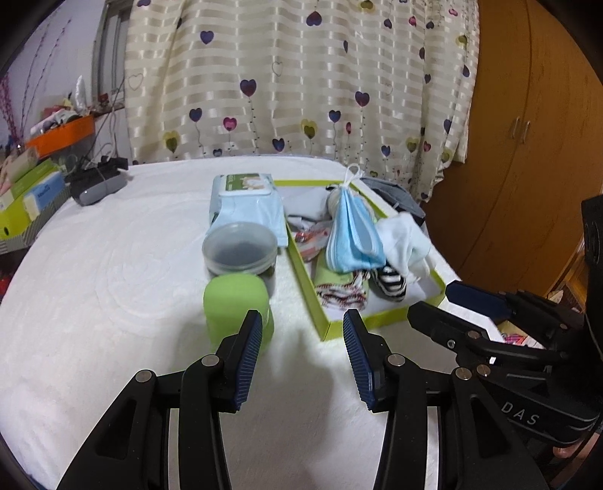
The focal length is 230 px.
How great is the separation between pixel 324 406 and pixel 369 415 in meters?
0.039

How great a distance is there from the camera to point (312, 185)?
0.404 m

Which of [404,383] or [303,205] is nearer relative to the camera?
[404,383]

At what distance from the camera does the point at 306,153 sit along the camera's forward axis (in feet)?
2.693

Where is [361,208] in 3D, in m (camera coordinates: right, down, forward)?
(0.061, -0.048, 0.228)

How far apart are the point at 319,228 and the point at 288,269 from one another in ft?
0.194

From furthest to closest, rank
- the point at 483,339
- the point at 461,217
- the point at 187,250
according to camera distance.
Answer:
the point at 461,217 > the point at 187,250 > the point at 483,339

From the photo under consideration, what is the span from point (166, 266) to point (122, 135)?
724 millimetres

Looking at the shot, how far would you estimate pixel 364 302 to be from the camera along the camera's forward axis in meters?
0.215

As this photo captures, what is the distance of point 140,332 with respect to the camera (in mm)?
179

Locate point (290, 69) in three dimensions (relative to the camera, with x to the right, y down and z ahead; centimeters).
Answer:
(-3.6, -59.7, 57.0)

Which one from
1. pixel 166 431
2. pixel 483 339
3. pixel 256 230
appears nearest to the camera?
pixel 166 431

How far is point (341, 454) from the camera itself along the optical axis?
0.407 ft

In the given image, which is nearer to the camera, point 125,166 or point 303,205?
point 303,205

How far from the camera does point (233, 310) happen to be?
150 millimetres

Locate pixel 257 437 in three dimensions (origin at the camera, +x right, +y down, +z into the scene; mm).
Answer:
(-32, 134, 131)

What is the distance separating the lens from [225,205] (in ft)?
0.807

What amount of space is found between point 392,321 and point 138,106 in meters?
0.783

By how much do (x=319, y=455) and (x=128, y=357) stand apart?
18.3cm

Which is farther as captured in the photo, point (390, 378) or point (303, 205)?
point (303, 205)

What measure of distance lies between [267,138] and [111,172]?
0.509 m

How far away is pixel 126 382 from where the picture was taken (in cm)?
13.7

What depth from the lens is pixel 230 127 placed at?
26.16 inches
